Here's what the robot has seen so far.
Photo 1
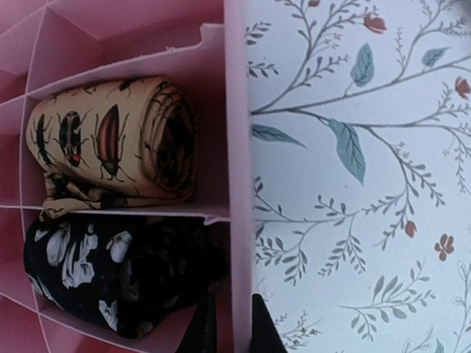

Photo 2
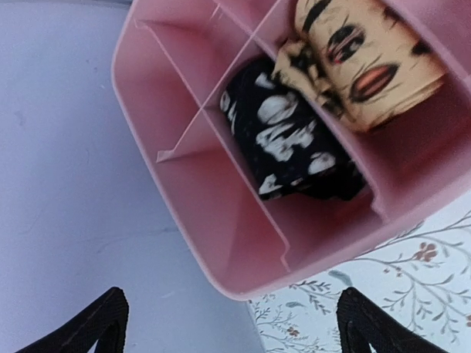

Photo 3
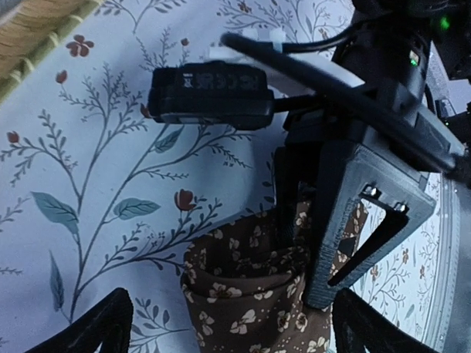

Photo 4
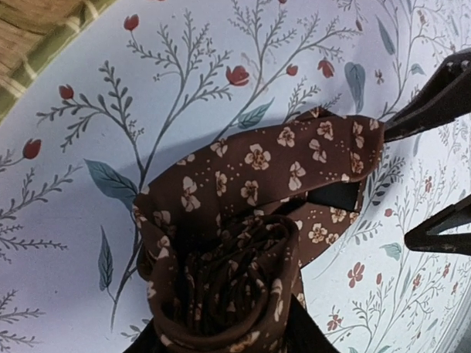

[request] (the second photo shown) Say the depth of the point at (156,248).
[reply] That's 29.4 cm.
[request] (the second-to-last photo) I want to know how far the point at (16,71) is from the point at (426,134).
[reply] My estimate is 16.6 cm.
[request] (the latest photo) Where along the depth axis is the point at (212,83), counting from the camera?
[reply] 11.2 cm or so.
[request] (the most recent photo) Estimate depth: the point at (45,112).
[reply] I'd say 8.7 cm.
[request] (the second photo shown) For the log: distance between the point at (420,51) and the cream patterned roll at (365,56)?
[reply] Straight line: 2.5 cm.
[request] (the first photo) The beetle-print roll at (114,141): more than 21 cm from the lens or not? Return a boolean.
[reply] false
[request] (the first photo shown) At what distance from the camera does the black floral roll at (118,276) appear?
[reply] That's 8.1 cm.
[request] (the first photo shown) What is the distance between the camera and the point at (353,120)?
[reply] Around 13.9 cm.
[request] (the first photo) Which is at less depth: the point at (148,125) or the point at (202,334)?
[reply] The point at (202,334) is the nearer one.
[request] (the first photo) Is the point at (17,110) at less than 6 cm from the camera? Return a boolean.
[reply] false
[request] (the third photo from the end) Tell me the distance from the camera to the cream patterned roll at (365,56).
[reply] It's 9.4 cm away.
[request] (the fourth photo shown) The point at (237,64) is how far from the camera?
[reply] I'd estimate 11.6 cm.
